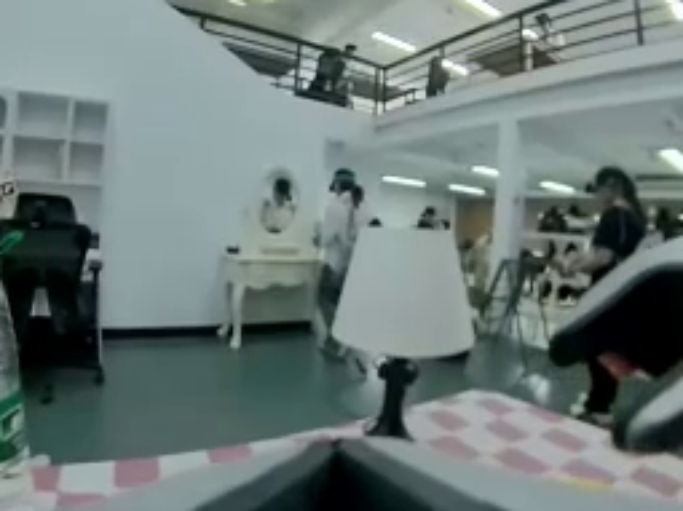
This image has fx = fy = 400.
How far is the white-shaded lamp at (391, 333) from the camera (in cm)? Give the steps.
Actual size ≈ 18.9 cm
Endpoints: (333, 333), (472, 333)
Apparent size = 472 - 333 = 139 px
Depth = focal length × actual size / apparent size = 400 × 18.9 / 139 = 54.4 cm
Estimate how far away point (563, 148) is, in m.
4.542
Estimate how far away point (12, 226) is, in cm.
167.5
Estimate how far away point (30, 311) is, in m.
1.763
